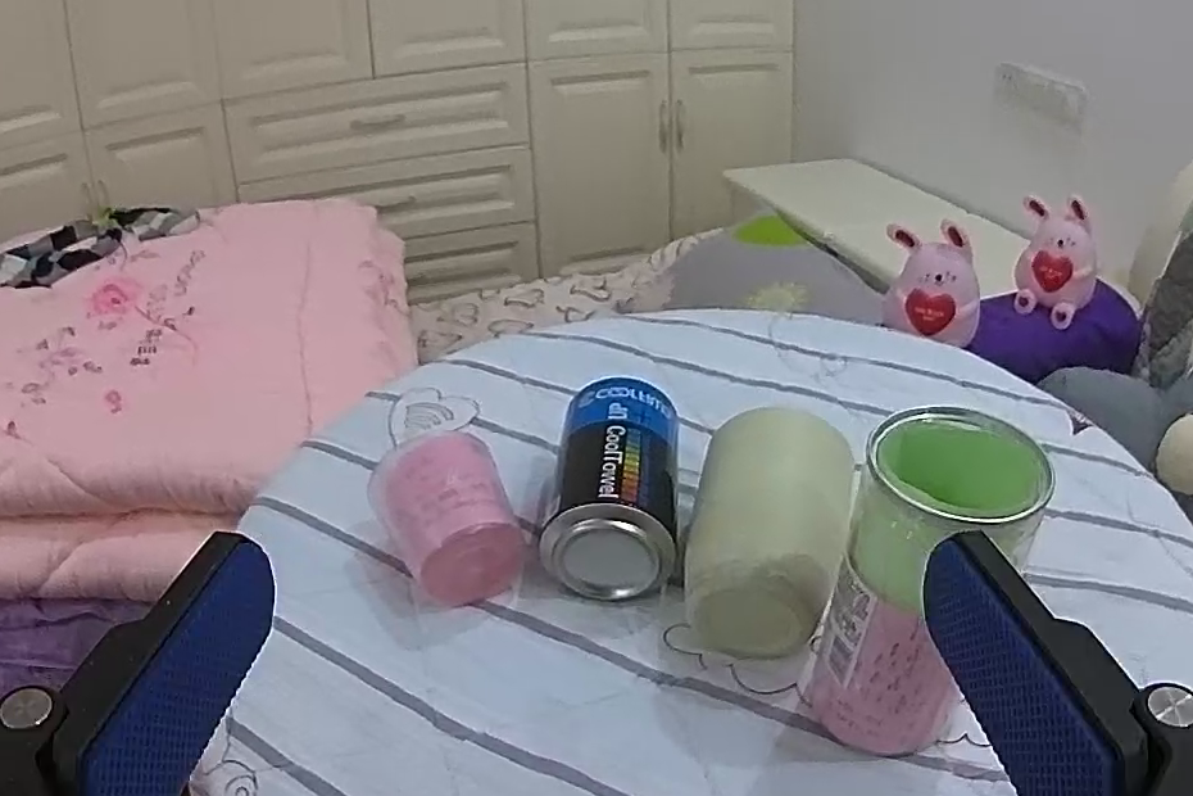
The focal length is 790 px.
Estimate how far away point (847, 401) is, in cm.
51.2
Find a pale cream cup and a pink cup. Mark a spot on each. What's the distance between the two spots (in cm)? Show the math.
Pale cream cup: pixel (760, 533), depth ≈ 32.0 cm
Pink cup: pixel (448, 520), depth ≈ 35.1 cm
Difference in the image plane ≈ 13.7 cm
Depth difference = 35.1 − 32.0 = 3.1 cm
Total distance = √(difference in the image plane² + depth difference²) = √(13.7² + 3.1²) = 14.0 cm
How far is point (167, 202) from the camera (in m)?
1.801
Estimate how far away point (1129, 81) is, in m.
1.092
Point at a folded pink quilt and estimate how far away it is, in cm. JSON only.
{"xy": [99, 417], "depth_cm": 79.3}
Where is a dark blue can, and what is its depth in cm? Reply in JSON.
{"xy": [612, 494], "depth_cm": 35.0}
